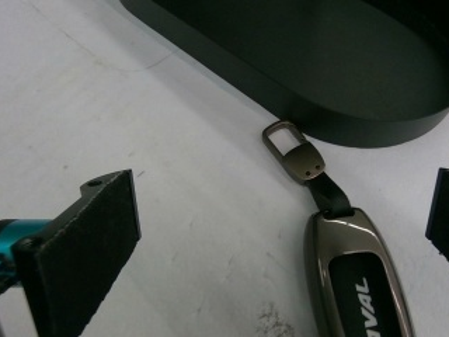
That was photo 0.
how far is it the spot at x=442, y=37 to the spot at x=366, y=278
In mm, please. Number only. 190
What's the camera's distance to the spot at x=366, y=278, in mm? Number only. 138
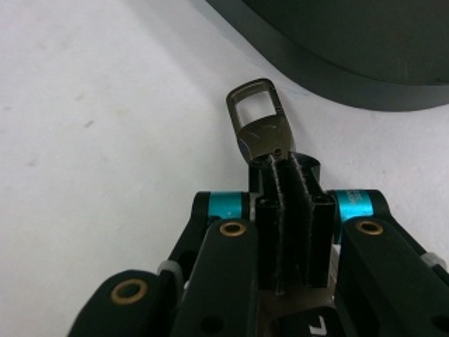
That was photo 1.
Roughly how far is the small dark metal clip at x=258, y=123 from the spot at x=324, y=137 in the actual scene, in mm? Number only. 42
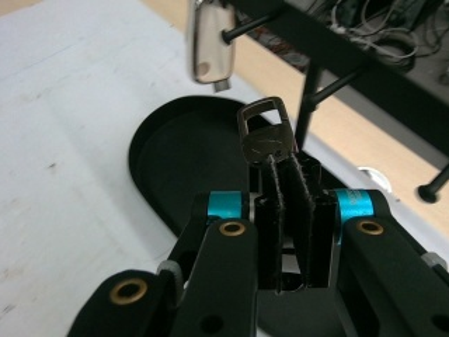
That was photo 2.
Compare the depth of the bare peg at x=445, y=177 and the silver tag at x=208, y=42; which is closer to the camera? bare peg
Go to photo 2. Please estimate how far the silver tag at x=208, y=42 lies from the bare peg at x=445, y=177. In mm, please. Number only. 182
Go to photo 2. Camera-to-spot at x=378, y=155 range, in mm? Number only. 359
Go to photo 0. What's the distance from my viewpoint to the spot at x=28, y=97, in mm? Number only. 206
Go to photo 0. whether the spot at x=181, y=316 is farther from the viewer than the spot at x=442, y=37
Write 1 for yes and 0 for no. 0
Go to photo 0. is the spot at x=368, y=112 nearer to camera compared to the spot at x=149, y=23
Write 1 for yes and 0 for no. 1
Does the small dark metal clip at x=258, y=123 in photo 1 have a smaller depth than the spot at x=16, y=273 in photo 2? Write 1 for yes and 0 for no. 1
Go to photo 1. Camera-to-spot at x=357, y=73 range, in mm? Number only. 104
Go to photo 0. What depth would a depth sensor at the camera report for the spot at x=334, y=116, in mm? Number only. 158
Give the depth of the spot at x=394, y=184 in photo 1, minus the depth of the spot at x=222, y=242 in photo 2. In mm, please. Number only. 57
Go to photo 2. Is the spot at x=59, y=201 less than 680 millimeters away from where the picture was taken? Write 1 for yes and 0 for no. 1
